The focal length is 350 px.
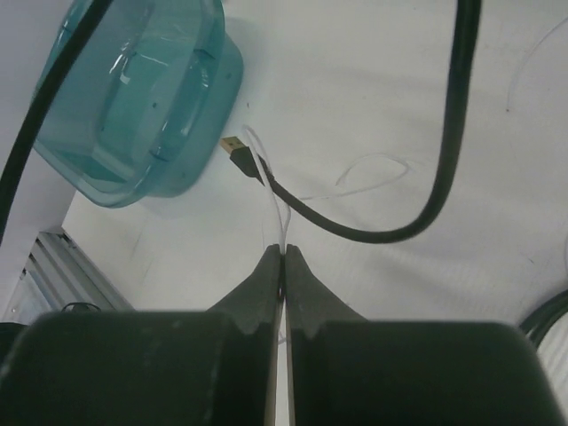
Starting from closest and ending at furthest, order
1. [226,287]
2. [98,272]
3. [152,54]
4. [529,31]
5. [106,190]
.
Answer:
[529,31] < [226,287] < [106,190] < [98,272] < [152,54]

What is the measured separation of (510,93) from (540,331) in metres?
0.156

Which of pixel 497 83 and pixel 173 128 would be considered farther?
pixel 173 128

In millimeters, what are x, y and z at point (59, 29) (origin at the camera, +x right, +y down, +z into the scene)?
(-339, -283, 515)

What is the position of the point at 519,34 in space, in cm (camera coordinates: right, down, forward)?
(16.5, -12.9, 24.1)

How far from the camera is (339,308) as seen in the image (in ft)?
0.271

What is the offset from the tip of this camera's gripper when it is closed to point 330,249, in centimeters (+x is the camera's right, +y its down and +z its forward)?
(3.9, 0.9, 13.7)

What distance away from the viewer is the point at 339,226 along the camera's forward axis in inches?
11.27

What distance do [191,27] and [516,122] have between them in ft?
1.349

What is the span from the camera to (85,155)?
548 millimetres

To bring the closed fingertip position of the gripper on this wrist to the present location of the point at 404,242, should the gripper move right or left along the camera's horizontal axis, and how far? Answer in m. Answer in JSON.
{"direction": "right", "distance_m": 0.089}

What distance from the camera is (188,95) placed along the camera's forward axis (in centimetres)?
31.1

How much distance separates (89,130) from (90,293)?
264 mm

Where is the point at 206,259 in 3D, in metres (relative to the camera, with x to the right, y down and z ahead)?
(-0.083, 0.044, 0.363)

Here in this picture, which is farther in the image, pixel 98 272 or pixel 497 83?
pixel 98 272

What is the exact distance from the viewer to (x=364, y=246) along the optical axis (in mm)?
271

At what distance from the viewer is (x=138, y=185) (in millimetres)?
319

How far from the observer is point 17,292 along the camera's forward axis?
601 mm

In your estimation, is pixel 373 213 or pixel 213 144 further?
pixel 213 144

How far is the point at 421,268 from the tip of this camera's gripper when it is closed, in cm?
13.7

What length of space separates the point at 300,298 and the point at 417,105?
23.5 centimetres

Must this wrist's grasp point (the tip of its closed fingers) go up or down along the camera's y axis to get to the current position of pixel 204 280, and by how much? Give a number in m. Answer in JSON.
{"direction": "down", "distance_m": 0.048}

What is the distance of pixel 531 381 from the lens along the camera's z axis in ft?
0.099

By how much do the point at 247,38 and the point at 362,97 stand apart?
7.28 inches

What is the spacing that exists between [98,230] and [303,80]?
0.363 m

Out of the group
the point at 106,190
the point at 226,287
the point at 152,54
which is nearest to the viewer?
the point at 226,287

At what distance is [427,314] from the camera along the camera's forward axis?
0.773 ft
